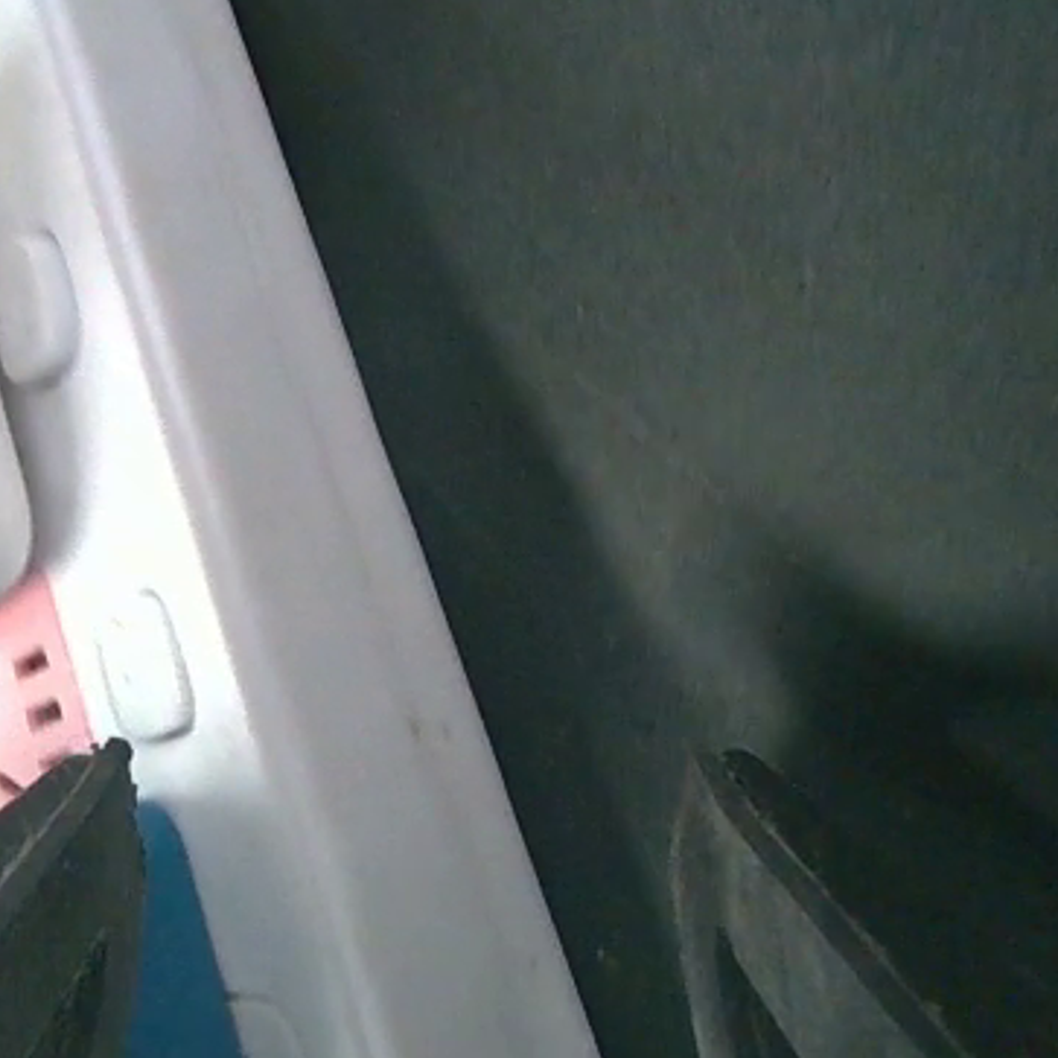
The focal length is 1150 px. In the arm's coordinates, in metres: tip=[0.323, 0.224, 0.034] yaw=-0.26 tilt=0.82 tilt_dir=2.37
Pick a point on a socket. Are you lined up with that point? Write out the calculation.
Socket: at (301, 587)
Going straight down, the gripper lands at: (409, 811)
Gap right in the picture ~ -0.010 m
Gap up in the picture ~ 0.018 m
Picture right, in the arm's axes = (cos(yaw), sin(yaw)) = (cos(-0.26), sin(-0.26)) = (0.966, -0.257)
Picture up, in the arm's axes = (-sin(yaw), cos(yaw)) = (0.257, 0.966)
Move = gap right * picture right + gap up * picture up = -0.010 * (0.966, -0.257) + 0.018 * (0.257, 0.966) = (-0.005, 0.020) m
Goal = tip + move = (0.323, 0.224) + (-0.005, 0.020) = (0.318, 0.244) m
Distance to move = sqrt((-0.005)**2 + 0.020**2) = 0.021 m
Lined up (within 0.02 m)? 0.021 >= 0.02, so no
